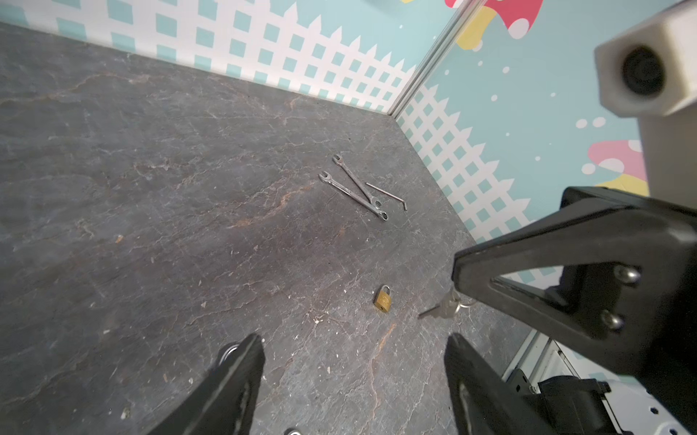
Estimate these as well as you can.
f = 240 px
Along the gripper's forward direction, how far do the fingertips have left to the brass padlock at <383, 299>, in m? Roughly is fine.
approximately 0.23m
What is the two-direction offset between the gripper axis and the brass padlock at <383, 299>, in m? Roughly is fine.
right by 0.05m / down by 0.21m
